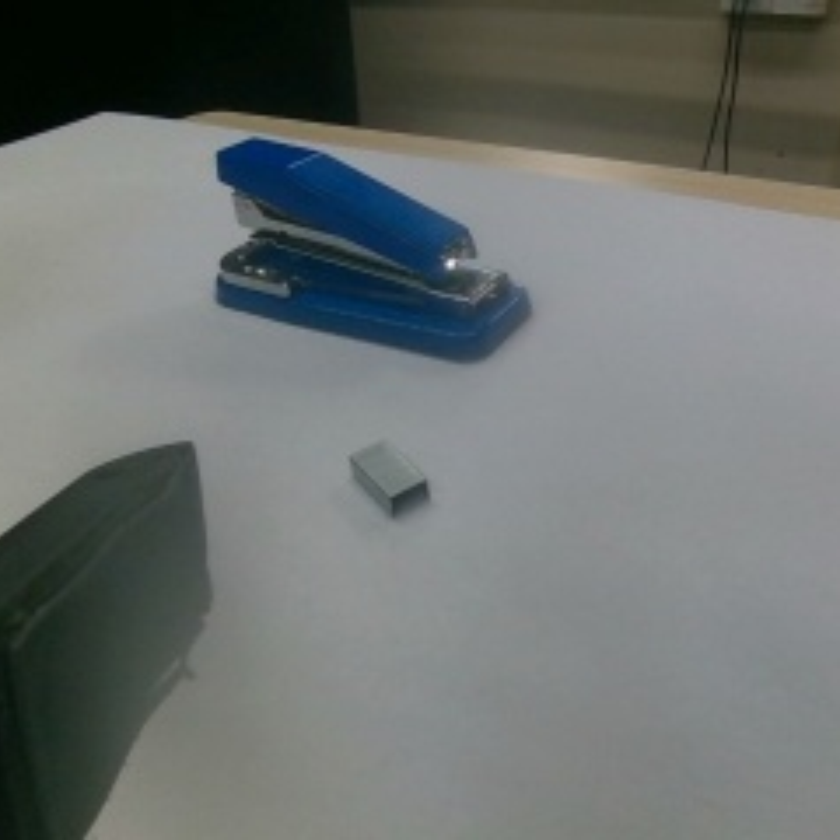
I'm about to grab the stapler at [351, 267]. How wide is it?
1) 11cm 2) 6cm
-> 2
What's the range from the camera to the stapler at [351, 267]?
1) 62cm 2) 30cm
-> 2
